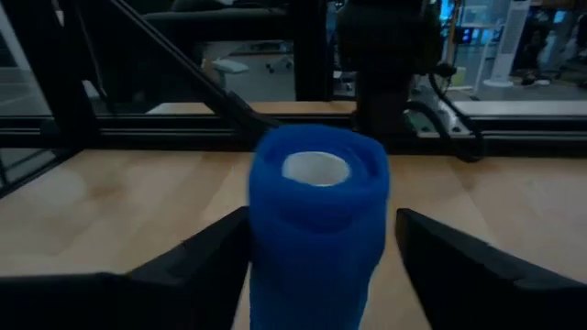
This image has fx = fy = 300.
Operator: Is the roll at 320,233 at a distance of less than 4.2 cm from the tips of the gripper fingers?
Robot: yep
